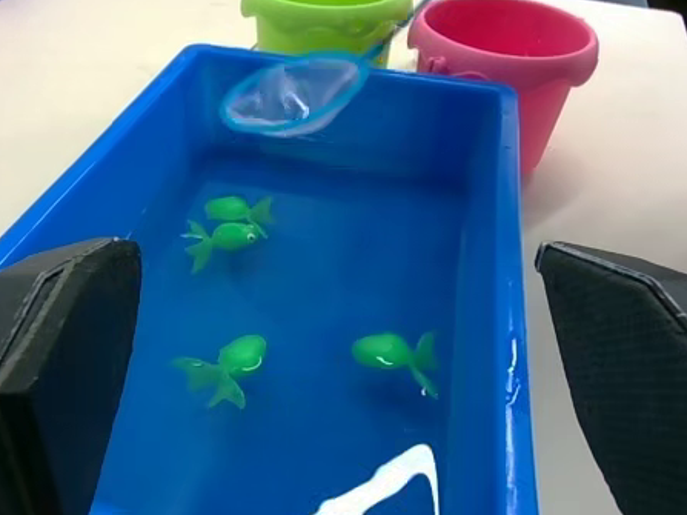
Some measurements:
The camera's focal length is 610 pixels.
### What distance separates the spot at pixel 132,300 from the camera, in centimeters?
About 9.3 centimeters.

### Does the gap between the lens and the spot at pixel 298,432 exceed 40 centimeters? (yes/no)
No.

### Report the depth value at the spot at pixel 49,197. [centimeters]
Estimated at 22.4 centimeters.

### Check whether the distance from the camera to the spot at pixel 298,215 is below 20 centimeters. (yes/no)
No.

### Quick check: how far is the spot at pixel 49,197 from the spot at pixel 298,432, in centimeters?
Roughly 13.0 centimeters in a straight line.

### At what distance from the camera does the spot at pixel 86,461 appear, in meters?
Approximately 0.068 meters.

